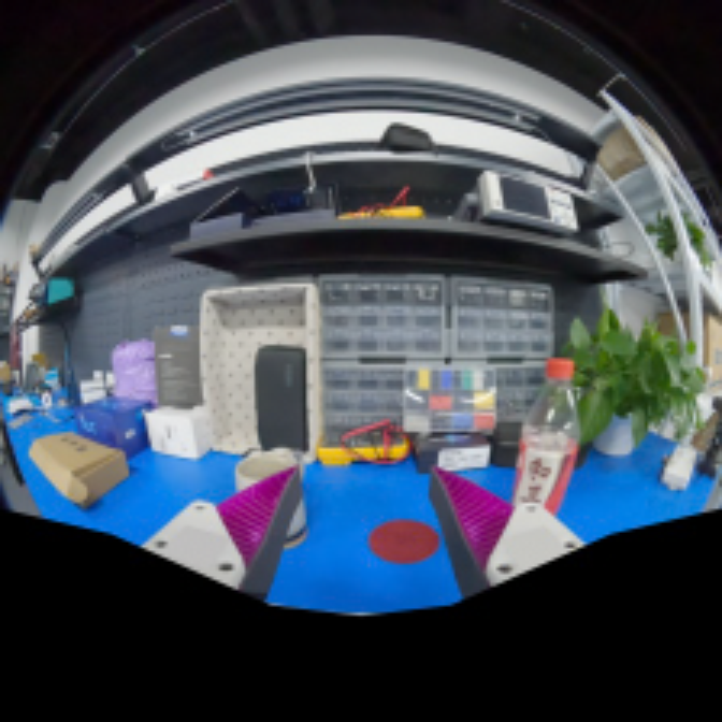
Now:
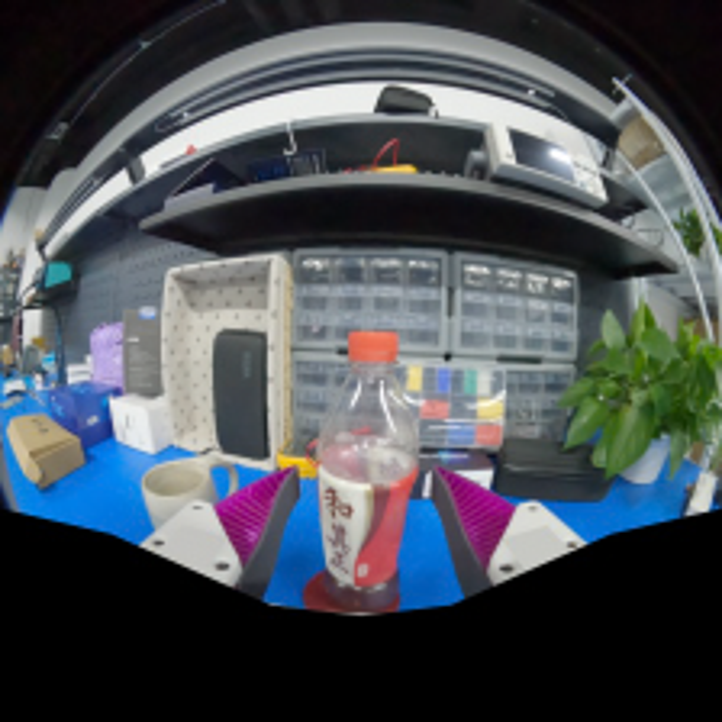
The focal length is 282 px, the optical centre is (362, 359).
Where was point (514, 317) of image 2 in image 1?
[499, 326]
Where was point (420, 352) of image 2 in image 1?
[426, 358]
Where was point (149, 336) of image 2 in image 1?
[183, 353]
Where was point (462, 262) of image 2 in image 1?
[457, 284]
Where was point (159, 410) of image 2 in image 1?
[201, 419]
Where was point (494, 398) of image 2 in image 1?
[487, 392]
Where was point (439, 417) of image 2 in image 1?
[444, 409]
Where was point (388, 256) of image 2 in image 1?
[398, 281]
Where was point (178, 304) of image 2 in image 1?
[214, 323]
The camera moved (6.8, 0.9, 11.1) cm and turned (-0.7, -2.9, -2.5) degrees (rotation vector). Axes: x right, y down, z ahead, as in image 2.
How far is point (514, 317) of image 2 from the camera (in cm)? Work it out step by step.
Match in image 1: (499, 326)
Lens distortion: too large to triangulate
Depth by eye: about 46.1 cm
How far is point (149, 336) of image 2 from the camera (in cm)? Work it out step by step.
Match in image 1: (183, 353)
Lens distortion: too large to triangulate
Depth by eye: about 48.5 cm
